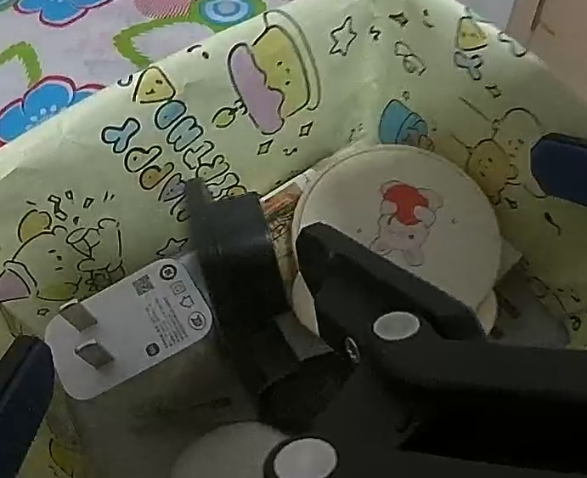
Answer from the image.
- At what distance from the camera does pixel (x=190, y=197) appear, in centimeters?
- 15.8 centimeters or so.
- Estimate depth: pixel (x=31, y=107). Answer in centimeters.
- Estimated at 26.5 centimeters.
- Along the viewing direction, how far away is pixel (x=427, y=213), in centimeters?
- About 17.8 centimeters from the camera.
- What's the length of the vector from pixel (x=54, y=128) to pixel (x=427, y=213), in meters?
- Straight line: 0.124 meters.
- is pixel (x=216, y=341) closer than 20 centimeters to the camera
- yes
